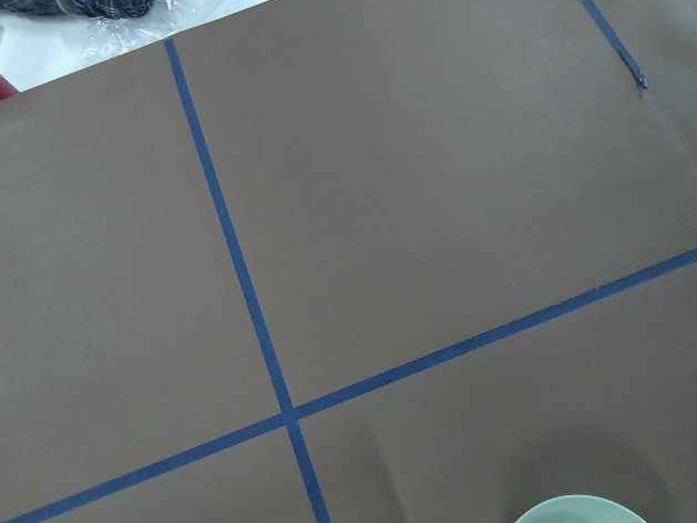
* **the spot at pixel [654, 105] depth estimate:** 458mm
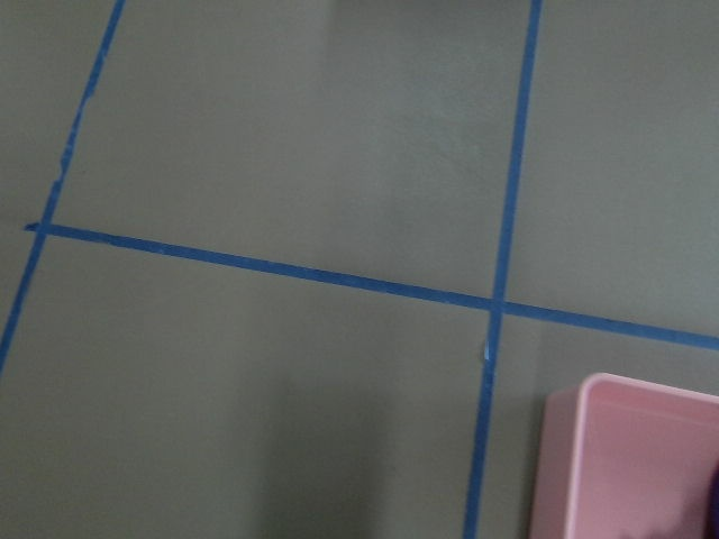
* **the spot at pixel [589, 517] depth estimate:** 376mm
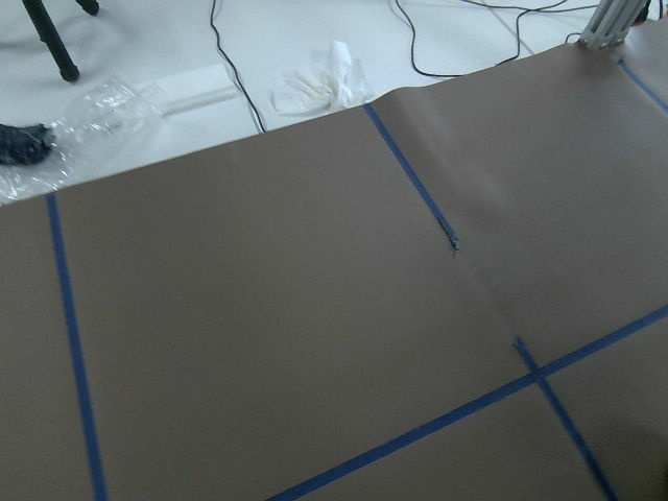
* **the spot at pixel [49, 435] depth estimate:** 417mm
